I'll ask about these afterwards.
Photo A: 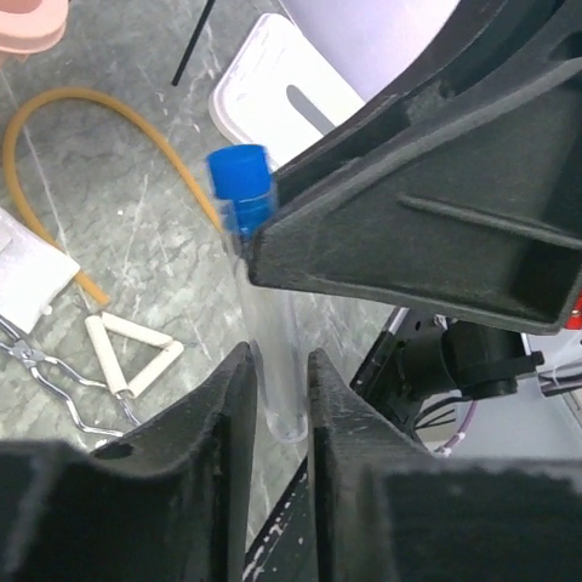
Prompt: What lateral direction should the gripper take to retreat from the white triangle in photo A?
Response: right

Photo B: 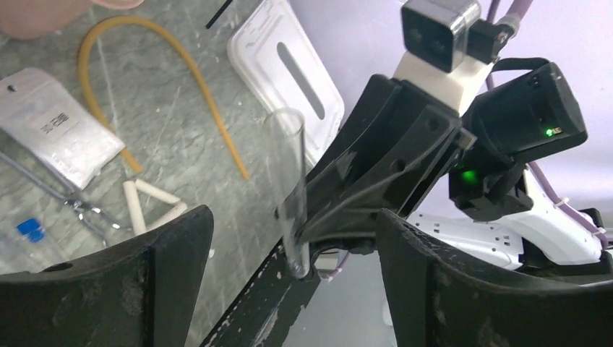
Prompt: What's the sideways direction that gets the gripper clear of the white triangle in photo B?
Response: right

